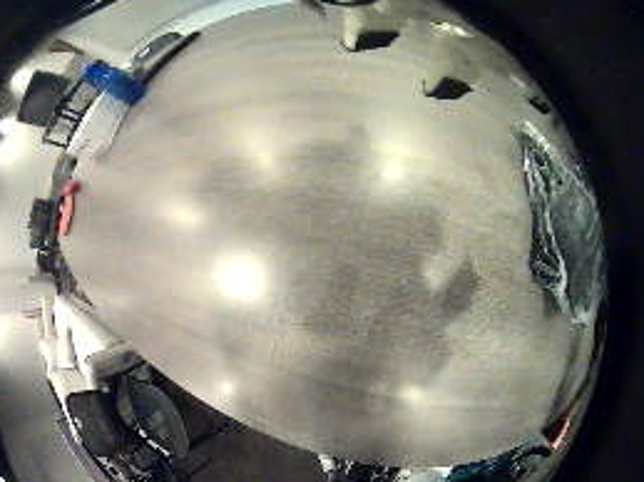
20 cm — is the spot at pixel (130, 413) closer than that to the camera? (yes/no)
no

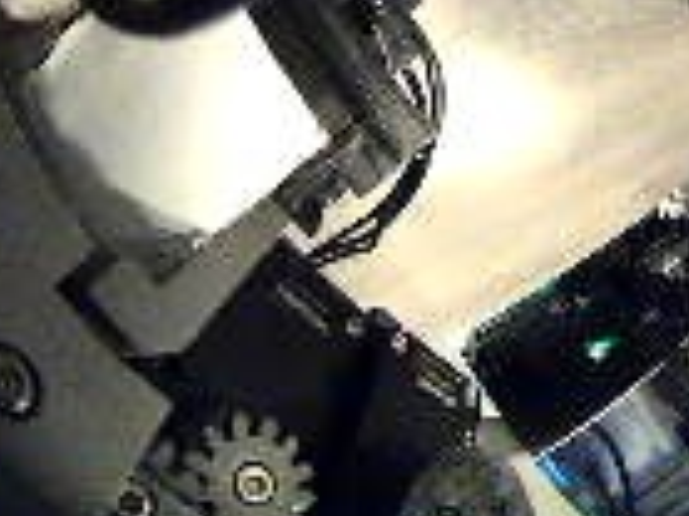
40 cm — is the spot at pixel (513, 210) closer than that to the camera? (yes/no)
yes

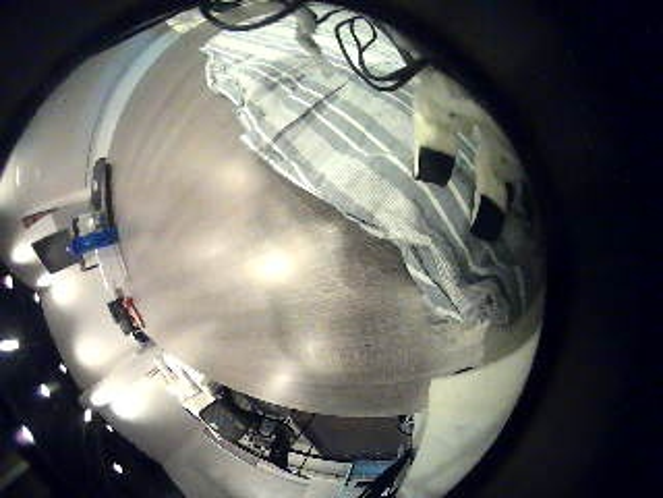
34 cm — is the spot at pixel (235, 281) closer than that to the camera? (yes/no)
yes

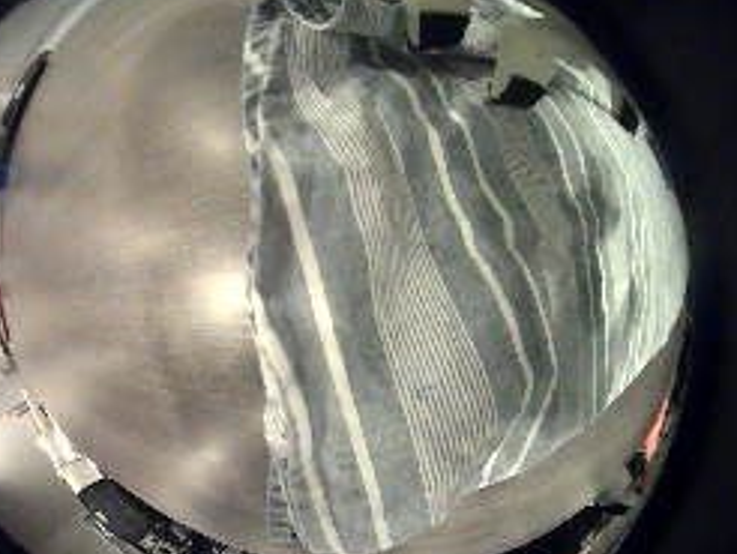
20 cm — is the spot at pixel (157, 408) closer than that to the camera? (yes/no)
yes

